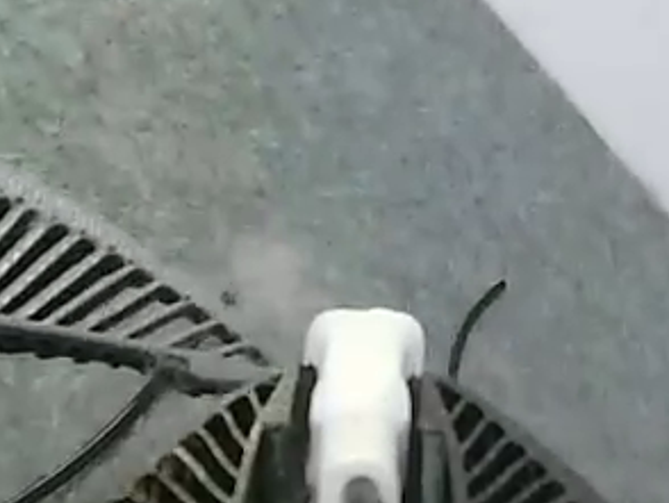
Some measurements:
Input: Tell which is farther away: the spot at pixel [449, 17] or the white two-prong plug at pixel [362, 374]. Answer in a sentence.
Output: The spot at pixel [449, 17] is farther.
Input: Tell me how far it is between the spot at pixel [117, 55] and the spot at pixel [67, 415]. Answer in a sentence.
Output: I get 16.4 cm.
Input: Please report the distance between the lens and the spot at pixel [583, 347]. Answer in a sentence.
Output: The spot at pixel [583, 347] sits about 45.9 cm away.
